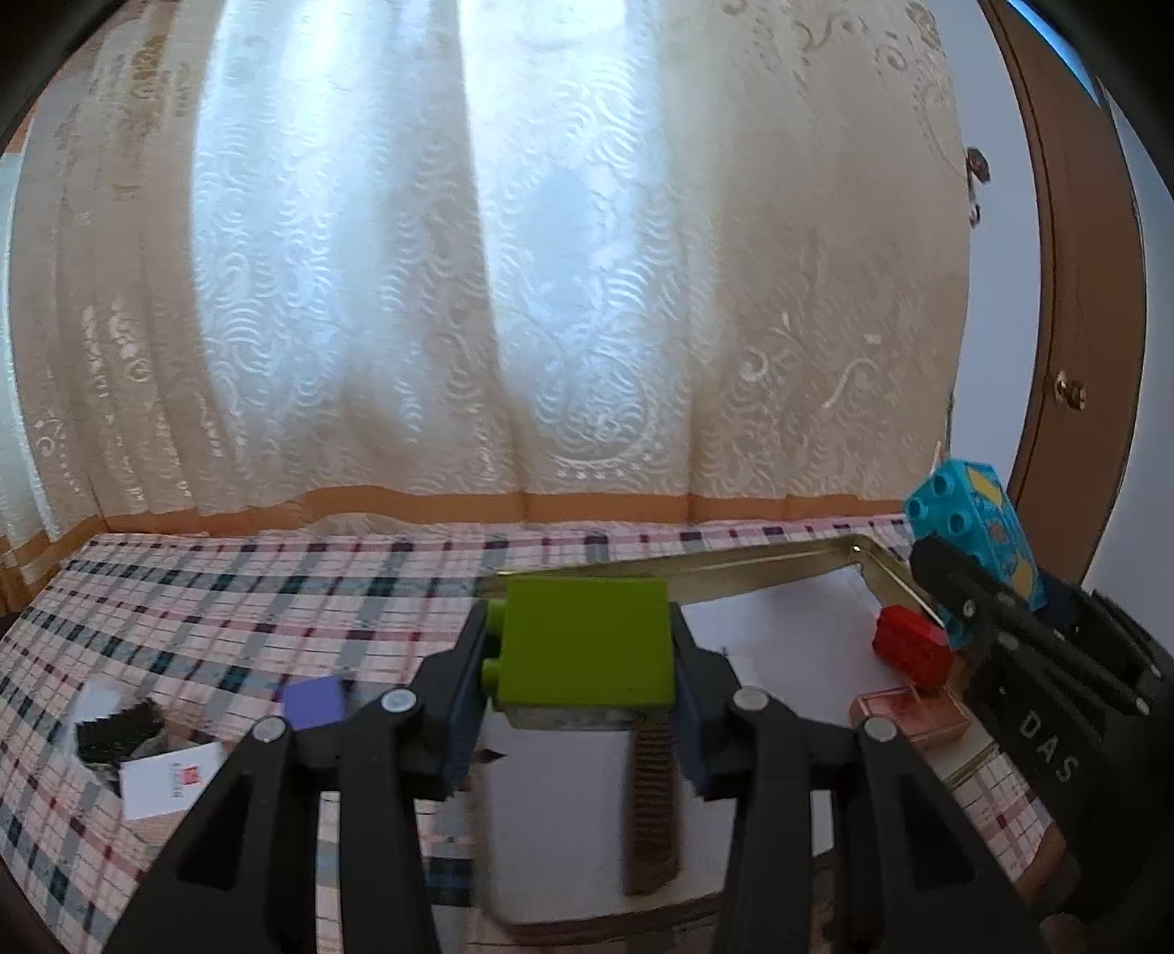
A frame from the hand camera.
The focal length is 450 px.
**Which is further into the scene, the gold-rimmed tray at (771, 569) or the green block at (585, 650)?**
the gold-rimmed tray

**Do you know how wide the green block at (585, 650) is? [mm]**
about 37 mm

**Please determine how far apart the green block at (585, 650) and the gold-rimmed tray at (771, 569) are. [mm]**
about 249 mm

